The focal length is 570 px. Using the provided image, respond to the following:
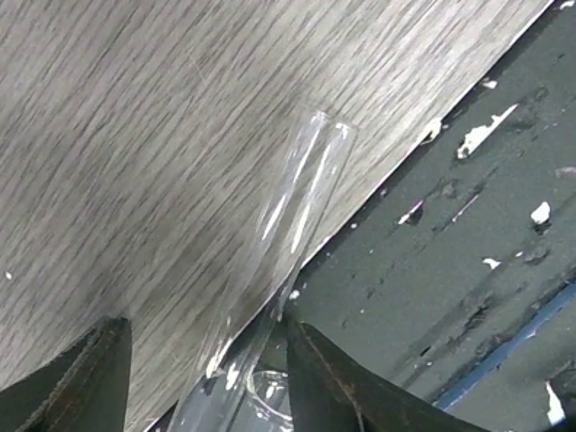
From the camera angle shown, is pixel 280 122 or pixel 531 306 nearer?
pixel 280 122

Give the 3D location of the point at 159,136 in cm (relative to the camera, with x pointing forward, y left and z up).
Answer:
(13.3, 3.0, 1.9)

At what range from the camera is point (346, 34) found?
13.3 centimetres

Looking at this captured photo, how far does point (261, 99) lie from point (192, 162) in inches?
0.85

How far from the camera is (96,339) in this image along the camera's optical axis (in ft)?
0.396

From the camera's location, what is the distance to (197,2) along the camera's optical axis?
0.125 meters

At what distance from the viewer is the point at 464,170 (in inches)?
5.85

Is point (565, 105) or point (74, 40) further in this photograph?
point (565, 105)

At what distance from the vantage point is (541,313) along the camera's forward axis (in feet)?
0.542

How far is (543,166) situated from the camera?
0.152m

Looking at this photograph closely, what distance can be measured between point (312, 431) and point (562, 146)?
0.310ft

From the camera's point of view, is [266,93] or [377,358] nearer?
[266,93]

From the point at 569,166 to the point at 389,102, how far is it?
0.166 feet

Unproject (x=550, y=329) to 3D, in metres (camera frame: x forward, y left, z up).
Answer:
(0.166, -0.073, -0.032)

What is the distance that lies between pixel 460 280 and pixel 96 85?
0.345 feet

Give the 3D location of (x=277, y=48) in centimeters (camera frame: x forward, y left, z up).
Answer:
(13.2, 0.3, 3.7)

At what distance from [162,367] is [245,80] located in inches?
3.10

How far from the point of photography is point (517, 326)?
166 mm

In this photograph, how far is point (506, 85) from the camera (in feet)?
0.471

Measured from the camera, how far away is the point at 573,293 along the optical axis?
164mm

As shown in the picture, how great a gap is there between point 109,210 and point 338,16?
0.069 meters
